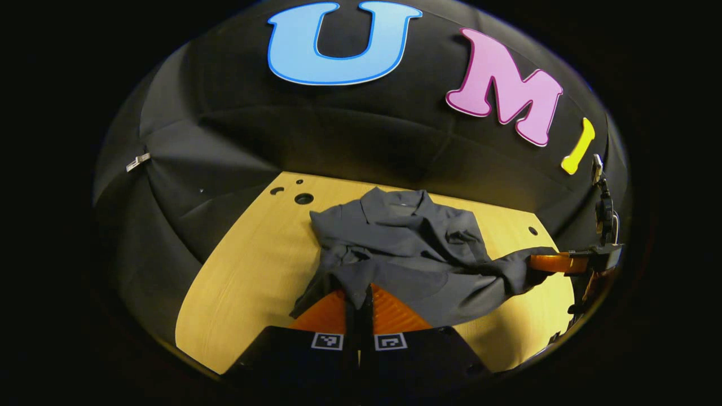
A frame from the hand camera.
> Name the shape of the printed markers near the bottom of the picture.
Square
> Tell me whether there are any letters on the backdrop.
Yes, there are.
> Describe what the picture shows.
A fisheye view shows a dark grey garment on a light wooden table, with orange gripper fingers in front, another gripper at the right, and big colourful letters on a black backdrop.
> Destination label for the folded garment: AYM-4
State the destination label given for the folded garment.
AYM-4
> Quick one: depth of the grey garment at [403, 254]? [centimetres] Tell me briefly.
About 33.1 centimetres from the camera.
